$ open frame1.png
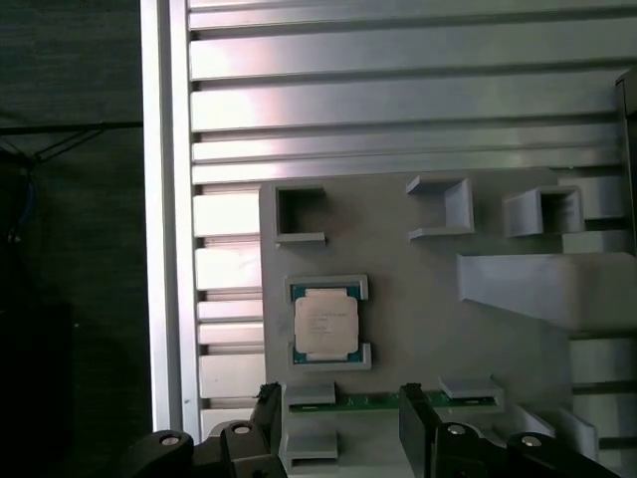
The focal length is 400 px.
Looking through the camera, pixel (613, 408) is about 283 mm away.
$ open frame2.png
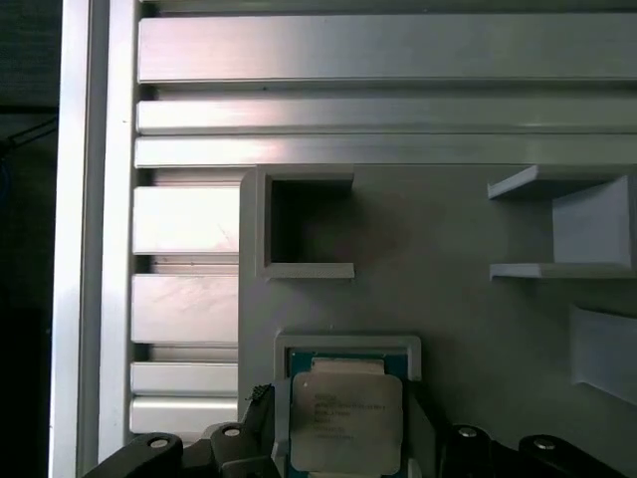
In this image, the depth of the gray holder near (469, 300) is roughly 168 mm.
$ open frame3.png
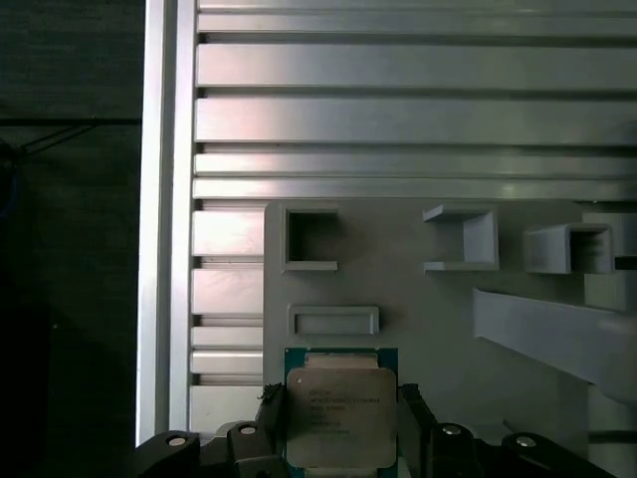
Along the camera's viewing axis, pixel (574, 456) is 99 mm out.
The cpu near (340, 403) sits 151 mm from the camera.
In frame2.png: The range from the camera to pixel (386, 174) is 173 mm.
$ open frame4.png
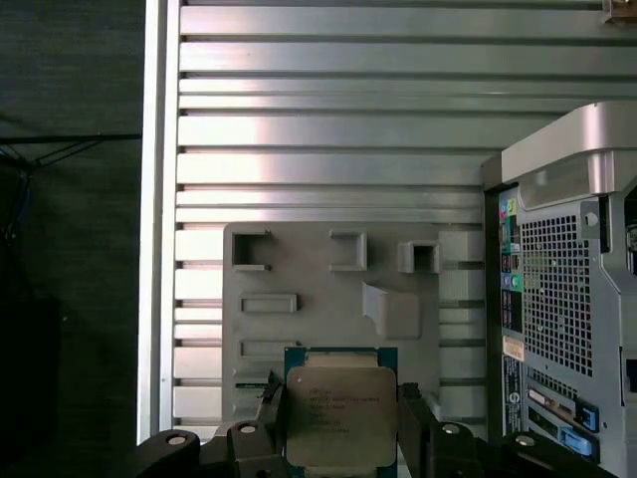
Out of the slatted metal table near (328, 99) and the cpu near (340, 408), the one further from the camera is the slatted metal table.
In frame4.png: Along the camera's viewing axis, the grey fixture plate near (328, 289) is 398 mm out.
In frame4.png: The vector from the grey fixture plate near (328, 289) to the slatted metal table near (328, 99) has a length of 197 mm.
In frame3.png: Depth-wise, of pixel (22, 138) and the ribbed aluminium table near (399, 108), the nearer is the ribbed aluminium table near (399, 108).
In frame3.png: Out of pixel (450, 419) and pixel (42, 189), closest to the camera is pixel (450, 419).
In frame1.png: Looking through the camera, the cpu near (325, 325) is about 269 mm away.
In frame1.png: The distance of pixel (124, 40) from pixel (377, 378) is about 1310 mm.
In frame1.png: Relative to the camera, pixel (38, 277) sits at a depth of 1159 mm.
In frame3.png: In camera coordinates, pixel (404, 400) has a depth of 140 mm.
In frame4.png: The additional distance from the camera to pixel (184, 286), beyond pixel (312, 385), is 253 mm.
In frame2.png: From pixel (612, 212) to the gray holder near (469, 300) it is 61 mm.
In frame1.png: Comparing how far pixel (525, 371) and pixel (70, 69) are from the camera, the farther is pixel (70, 69).
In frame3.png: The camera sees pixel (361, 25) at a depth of 280 mm.
